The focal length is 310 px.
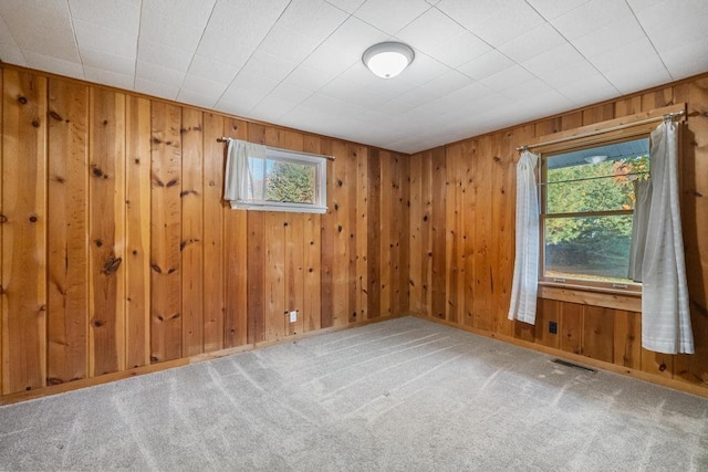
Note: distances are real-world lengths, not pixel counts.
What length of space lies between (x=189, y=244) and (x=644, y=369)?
4.02 metres

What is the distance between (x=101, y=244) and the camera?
8.02ft

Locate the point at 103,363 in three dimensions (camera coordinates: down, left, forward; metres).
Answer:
(1.01, 1.99, 2.44)

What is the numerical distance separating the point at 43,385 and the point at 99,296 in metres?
0.68

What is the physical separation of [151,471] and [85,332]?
143 cm

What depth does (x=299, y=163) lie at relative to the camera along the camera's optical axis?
3531 millimetres

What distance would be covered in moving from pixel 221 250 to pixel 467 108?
271 centimetres

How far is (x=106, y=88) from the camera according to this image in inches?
96.6

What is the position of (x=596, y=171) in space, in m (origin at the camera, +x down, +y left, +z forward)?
(-0.59, -2.24, 2.85)

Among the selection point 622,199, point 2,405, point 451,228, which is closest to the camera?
point 2,405

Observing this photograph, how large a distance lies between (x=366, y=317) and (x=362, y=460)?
2521 millimetres

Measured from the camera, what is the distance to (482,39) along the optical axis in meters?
1.85

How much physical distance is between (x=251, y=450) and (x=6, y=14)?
2.69m

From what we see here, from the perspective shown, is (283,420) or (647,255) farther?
(647,255)

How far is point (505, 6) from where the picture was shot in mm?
1583

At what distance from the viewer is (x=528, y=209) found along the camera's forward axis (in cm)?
310

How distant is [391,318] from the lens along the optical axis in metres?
4.34

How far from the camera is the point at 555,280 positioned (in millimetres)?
3080

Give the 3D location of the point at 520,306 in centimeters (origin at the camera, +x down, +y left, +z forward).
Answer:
(72, -170, 314)

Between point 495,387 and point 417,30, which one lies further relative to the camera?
point 495,387

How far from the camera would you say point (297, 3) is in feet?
5.15

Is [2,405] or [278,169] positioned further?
[278,169]

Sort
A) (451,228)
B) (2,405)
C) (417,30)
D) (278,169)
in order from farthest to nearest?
(451,228)
(278,169)
(2,405)
(417,30)
